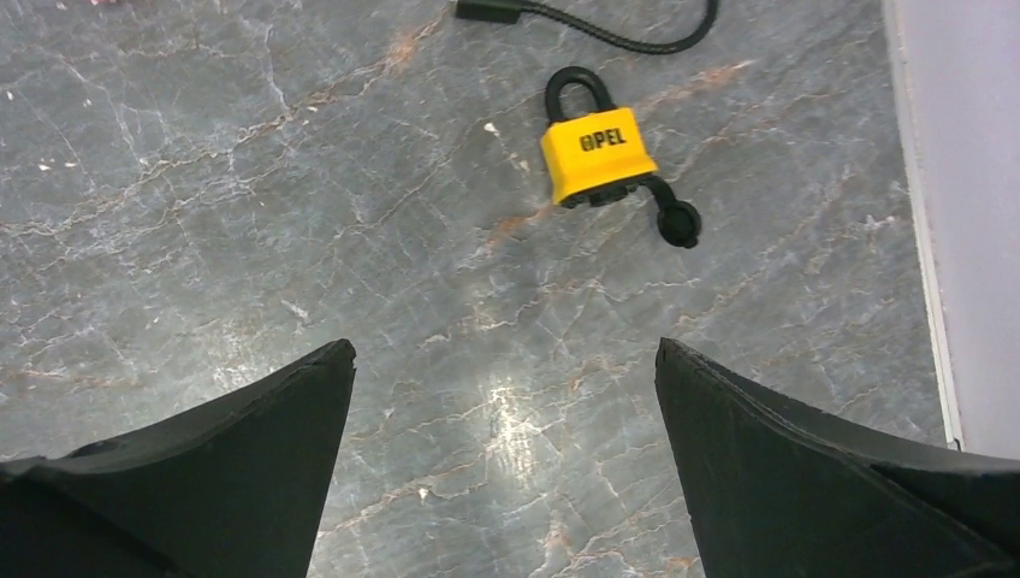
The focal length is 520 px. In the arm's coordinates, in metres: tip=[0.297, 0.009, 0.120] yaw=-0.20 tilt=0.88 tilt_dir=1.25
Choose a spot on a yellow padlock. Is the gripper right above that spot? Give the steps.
Yellow padlock: at (600, 163)
Spot straight below the gripper: (473, 321)
Gap right in the image: about 0.056 m
Gap up in the image: about 0.074 m
Image right, in the arm's axes = (cos(yaw), sin(yaw)) = (cos(-0.20), sin(-0.20)) = (0.980, -0.199)
Image up, in the arm's axes = (-sin(yaw), cos(yaw)) = (0.199, 0.980)
Move = gap right * image right + gap up * image up = 0.056 * (0.980, -0.199) + 0.074 * (0.199, 0.980) = (0.070, 0.061) m
Target = tip + move = (0.297, 0.009) + (0.070, 0.061) = (0.367, 0.070) m
Distance to move = sqrt(0.070^2 + 0.061^2) = 0.093 m
Lined up (within 0.02 m)? 0.093 >= 0.02, so no
